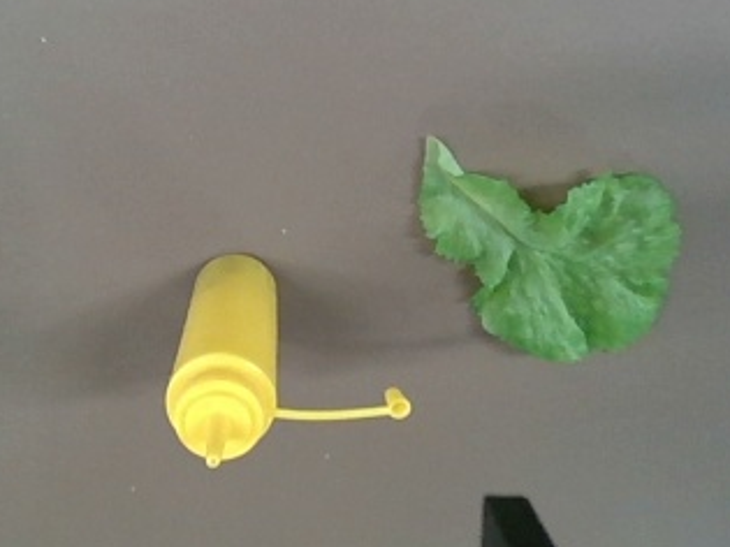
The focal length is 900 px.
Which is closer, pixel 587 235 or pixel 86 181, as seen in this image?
pixel 86 181

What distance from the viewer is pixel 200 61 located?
467 millimetres

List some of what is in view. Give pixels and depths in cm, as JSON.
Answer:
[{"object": "lettuce", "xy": [555, 256], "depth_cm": 51.3}]

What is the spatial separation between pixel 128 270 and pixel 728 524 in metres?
0.412

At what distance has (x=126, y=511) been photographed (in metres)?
0.561

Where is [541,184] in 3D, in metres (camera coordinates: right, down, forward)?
(0.098, -0.051, 0.513)

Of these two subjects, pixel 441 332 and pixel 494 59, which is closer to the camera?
pixel 494 59

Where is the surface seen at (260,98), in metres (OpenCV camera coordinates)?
(-0.057, -0.095, 0.478)

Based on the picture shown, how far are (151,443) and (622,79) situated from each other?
34.5 centimetres

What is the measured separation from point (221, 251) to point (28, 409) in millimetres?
154

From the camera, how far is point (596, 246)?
0.519 meters

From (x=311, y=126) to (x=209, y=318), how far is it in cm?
12.6

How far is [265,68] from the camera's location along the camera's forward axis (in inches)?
18.60

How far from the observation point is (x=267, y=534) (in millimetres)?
577

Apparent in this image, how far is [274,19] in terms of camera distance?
0.464 meters

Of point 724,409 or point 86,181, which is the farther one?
point 724,409

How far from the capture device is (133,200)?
0.491 m

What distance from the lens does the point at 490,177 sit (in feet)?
1.661
